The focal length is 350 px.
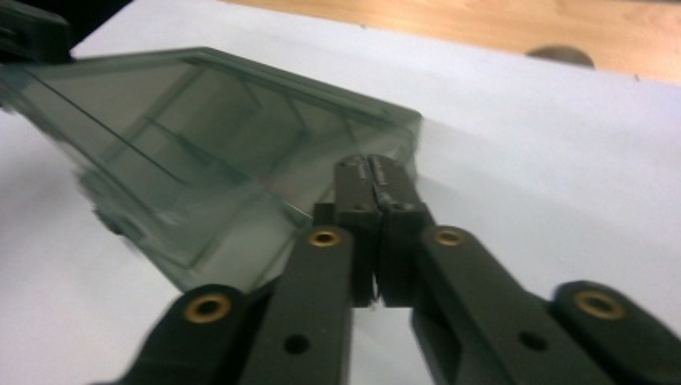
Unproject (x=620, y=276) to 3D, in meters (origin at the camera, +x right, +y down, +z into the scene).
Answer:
(0.123, 0.037, 0.152)

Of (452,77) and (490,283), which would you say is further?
(452,77)

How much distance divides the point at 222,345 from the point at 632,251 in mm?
182

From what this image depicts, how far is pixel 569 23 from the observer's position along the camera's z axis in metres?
0.269

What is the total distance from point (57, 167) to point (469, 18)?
41.1cm

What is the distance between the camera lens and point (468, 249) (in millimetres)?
70

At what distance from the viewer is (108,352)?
0.686 ft

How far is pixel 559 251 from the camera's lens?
0.165 m

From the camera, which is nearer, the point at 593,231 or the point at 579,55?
the point at 593,231

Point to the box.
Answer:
(199,145)

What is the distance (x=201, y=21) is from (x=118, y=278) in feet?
1.025

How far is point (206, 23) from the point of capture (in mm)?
404

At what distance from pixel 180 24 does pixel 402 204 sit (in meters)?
0.447

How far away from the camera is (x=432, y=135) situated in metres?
0.224

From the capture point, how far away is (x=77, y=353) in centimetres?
21.5

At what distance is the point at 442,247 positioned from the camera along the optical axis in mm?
71

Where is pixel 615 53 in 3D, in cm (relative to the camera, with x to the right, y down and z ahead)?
(19.3, -9.7, 24.2)

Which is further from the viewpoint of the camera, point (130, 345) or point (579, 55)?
point (579, 55)
